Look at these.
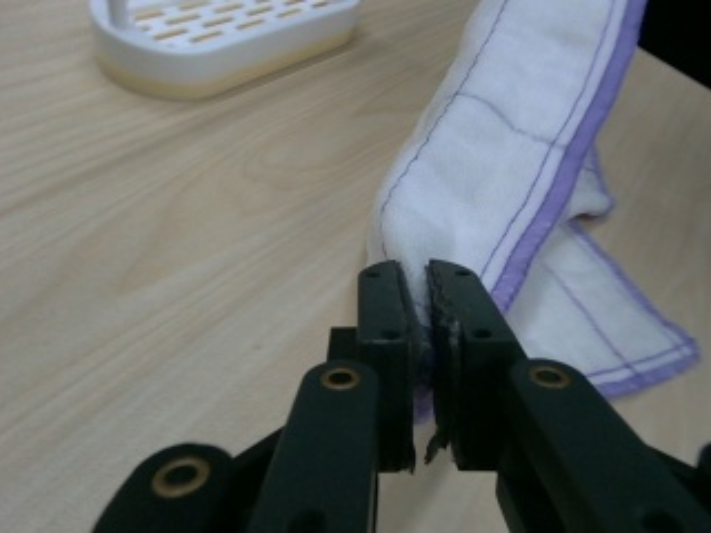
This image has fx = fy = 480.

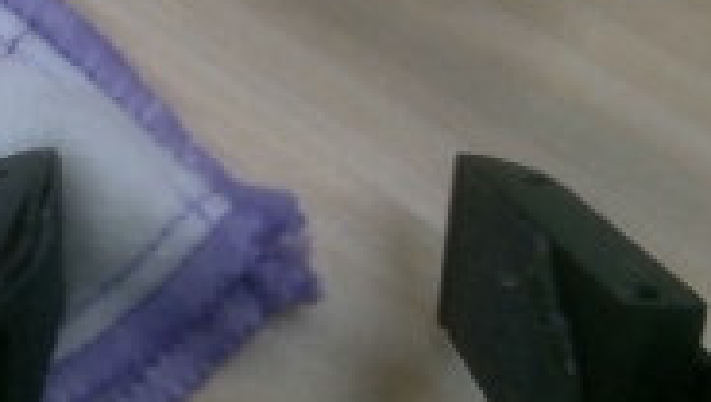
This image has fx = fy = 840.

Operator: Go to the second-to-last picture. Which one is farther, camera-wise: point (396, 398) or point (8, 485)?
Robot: Point (8, 485)
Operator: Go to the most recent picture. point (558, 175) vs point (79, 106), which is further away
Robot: Point (558, 175)
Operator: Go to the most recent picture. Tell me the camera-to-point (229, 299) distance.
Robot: 109 mm
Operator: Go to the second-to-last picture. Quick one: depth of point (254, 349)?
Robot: 166 mm
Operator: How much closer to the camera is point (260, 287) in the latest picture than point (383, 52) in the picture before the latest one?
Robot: 207 mm
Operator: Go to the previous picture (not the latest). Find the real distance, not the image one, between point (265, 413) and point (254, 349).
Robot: 23 mm
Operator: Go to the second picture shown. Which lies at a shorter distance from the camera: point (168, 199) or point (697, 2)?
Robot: Point (168, 199)
